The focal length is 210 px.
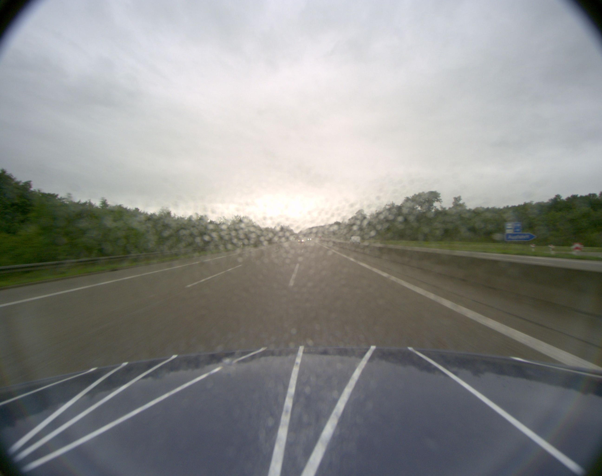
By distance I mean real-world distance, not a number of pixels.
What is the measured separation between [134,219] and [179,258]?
7.00m

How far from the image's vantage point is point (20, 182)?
144 ft

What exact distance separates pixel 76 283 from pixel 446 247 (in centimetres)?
4119

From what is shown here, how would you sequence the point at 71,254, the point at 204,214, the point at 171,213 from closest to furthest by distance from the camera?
the point at 71,254
the point at 171,213
the point at 204,214

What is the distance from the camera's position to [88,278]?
10520mm

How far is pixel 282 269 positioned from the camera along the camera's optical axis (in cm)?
1151

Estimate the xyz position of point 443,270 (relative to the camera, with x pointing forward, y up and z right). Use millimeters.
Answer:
(8153, -1151, 5450)

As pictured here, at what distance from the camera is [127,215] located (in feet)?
68.7

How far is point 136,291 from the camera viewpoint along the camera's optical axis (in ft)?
24.1

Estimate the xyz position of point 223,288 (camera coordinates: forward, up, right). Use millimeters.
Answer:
(7447, -1677, -2771)

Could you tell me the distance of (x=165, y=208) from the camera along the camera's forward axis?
2457cm

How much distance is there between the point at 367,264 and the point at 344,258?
401 centimetres

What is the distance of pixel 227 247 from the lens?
36560 millimetres

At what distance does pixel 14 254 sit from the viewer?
12.4 meters

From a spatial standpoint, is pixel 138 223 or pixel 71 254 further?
pixel 138 223

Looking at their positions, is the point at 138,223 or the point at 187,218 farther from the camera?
the point at 187,218

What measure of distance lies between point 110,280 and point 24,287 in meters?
2.55

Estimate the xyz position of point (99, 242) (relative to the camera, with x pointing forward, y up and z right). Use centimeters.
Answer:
(1651, -16, -1587)

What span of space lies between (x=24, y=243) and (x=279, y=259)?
18.8 meters

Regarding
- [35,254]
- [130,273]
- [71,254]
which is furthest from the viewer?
[35,254]

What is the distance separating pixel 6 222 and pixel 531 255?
230 ft

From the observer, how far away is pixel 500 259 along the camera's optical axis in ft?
53.7

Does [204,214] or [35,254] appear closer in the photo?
[35,254]
